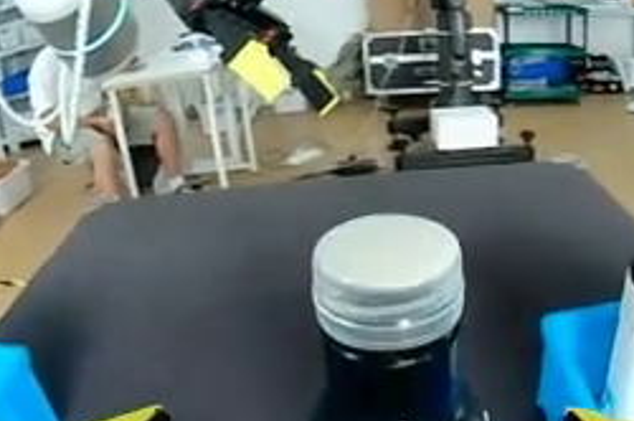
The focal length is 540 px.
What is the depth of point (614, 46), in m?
4.242
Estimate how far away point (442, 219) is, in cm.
58.8
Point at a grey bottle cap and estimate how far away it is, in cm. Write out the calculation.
Position in the image: (386, 272)
Edge pixels: (313, 282), (462, 282)
Size in pixels = 462 - 313 = 149 px
True size: about 3.7 cm
Distance = focal length * true size / size in pixels = 540 * 3.7 / 149 = 13.4 cm
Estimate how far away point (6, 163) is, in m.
2.802
